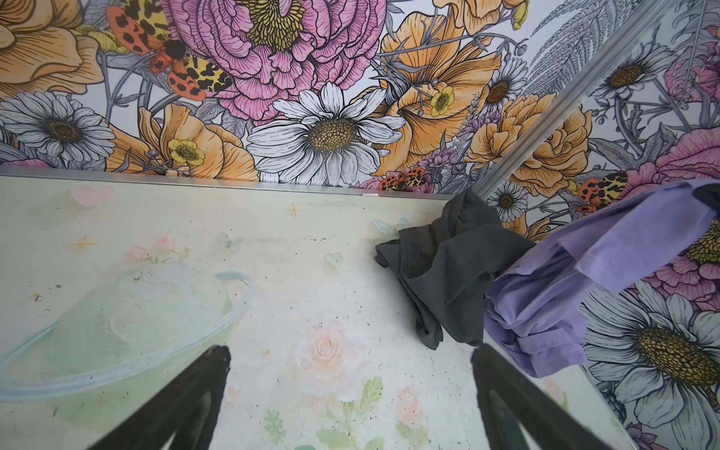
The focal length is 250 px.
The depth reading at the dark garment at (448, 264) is 0.451 m.
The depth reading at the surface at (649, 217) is 0.257 m.
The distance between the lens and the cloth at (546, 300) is 0.371 m.
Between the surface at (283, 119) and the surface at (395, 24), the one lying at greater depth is the surface at (283, 119).
